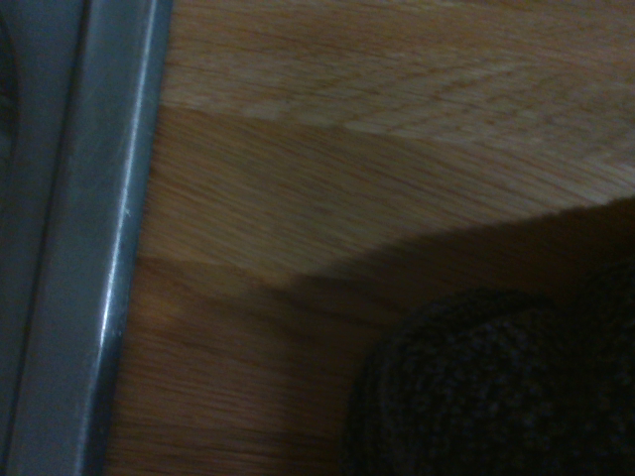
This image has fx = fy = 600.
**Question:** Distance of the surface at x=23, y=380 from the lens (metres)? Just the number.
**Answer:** 0.18

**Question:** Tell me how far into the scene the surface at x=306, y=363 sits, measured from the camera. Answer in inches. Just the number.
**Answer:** 8

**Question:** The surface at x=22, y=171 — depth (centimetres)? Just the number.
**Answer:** 19

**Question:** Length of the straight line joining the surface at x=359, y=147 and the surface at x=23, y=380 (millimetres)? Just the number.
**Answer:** 128

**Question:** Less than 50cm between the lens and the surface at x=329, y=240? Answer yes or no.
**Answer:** Yes.

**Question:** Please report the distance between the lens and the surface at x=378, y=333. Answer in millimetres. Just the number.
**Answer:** 197

